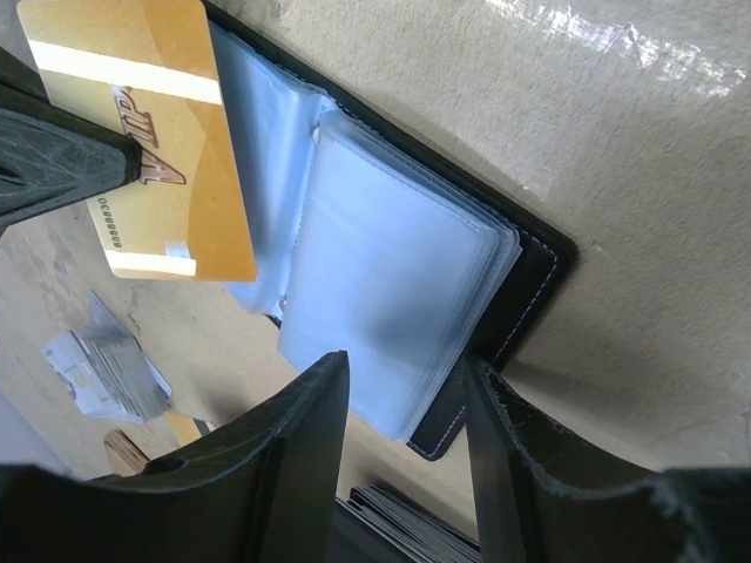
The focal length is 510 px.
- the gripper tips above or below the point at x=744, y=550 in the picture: above
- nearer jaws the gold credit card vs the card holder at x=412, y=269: the card holder
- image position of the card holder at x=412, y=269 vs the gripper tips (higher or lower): higher
